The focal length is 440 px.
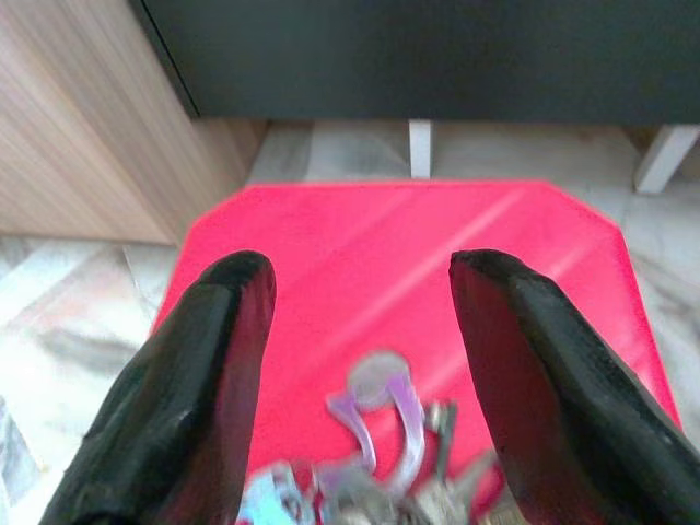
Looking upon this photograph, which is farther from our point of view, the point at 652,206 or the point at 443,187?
the point at 652,206

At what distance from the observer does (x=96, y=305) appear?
31.85 inches

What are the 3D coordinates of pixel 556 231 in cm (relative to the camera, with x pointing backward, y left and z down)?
(-24.3, -11.4, -1.4)

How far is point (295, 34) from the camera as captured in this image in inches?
21.91

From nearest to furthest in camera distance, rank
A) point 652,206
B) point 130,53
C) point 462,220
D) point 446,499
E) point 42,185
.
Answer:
point 446,499
point 462,220
point 130,53
point 42,185
point 652,206

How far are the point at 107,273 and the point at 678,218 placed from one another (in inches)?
40.60

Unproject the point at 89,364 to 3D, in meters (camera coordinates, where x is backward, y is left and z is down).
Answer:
(-0.746, 0.440, 0.183)

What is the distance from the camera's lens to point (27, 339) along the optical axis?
2.600ft

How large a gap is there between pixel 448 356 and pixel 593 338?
0.537 ft

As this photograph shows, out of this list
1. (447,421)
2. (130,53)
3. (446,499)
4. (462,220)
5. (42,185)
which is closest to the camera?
(446,499)

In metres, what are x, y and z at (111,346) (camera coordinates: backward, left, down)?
(-0.759, 0.409, 0.154)

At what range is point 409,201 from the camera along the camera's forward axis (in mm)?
266

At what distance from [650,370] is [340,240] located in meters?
0.166

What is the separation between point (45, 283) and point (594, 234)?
3.123ft

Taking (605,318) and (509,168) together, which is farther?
(509,168)

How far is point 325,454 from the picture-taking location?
0.677ft

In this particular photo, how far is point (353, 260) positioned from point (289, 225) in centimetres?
4.8

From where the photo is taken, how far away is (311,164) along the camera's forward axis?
0.926m

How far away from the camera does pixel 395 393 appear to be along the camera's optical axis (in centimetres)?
21.4

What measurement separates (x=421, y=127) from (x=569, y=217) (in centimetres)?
54.1

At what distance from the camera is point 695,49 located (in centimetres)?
48.8

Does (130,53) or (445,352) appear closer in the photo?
(445,352)

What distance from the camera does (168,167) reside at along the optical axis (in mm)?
680
